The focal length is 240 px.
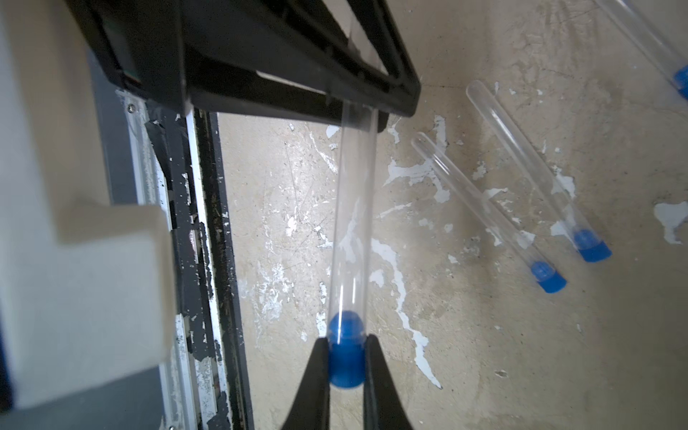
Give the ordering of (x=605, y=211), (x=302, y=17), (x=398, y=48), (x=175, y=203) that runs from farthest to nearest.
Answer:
(x=175, y=203)
(x=605, y=211)
(x=398, y=48)
(x=302, y=17)

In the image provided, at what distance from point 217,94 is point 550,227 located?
248mm

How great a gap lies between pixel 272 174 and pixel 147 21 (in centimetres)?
18.9

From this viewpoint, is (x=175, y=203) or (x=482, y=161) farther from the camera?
(x=175, y=203)

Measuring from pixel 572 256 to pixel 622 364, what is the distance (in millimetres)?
87

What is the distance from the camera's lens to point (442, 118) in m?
0.213

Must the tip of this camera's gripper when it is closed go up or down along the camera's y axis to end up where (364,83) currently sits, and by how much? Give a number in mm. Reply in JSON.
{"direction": "up", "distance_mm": 92}

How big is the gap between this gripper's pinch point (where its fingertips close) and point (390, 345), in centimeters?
15.6

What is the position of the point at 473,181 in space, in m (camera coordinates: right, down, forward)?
(0.114, -0.026, 0.209)

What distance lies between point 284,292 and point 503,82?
0.886 ft

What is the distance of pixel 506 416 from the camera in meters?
0.209

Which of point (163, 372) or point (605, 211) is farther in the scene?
point (163, 372)

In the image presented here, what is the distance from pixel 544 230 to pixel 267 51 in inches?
9.31

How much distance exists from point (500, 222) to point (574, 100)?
0.105 m

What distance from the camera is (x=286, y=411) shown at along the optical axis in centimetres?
25.7

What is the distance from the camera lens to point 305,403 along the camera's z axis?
0.062 metres

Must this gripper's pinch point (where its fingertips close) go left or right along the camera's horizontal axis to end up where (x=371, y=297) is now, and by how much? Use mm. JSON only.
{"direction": "right", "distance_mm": 27}

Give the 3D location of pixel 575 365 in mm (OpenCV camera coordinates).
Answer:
(191, 116, 197)

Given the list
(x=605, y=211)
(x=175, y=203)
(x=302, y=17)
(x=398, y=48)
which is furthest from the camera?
(x=175, y=203)

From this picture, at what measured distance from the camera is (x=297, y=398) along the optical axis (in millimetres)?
64

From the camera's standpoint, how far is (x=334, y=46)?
0.239 feet

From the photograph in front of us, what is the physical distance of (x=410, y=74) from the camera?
3.86 inches

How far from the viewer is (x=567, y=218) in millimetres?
194

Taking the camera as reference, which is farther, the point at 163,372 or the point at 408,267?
the point at 163,372

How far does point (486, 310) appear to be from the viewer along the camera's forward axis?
0.210 metres

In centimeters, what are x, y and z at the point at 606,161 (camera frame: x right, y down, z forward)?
(20.7, -3.9, 18.8)

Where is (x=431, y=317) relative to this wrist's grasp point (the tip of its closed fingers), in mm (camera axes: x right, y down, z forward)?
(81, 38, 125)
